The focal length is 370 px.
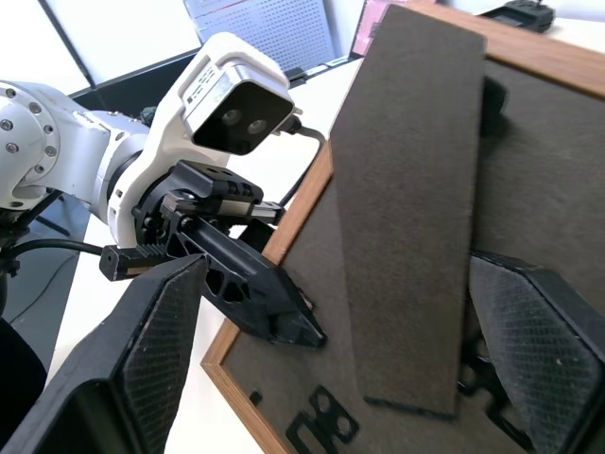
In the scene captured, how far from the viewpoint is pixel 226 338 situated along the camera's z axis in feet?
0.566

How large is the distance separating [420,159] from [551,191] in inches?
1.52

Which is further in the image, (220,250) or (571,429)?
(220,250)

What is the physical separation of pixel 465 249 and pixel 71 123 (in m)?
0.209

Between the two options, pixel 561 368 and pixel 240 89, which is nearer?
pixel 561 368

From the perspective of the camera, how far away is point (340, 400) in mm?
135

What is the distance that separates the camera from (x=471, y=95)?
4.24 inches

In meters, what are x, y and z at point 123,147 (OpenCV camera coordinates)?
(-0.097, -0.044, 0.206)

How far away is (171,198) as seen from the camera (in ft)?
0.526

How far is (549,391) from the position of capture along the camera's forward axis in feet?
0.220

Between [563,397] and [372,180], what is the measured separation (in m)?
0.073

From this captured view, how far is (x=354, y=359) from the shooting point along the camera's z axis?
132 mm

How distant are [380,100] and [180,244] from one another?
102 millimetres

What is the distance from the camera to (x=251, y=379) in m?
0.163

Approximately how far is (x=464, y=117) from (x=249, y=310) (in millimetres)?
99

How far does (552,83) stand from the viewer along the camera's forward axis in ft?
0.364

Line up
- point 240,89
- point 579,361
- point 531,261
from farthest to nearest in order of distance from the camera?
point 240,89 → point 531,261 → point 579,361

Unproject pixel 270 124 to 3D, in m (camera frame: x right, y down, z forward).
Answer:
(-0.012, -0.047, 0.170)

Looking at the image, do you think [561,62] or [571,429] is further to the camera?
[561,62]

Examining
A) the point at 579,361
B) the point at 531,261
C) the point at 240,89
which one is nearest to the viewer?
the point at 579,361

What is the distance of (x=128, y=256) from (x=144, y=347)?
98 mm

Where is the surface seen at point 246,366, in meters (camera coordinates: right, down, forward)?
(-0.023, 0.062, 0.165)

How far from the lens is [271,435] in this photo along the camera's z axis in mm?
154
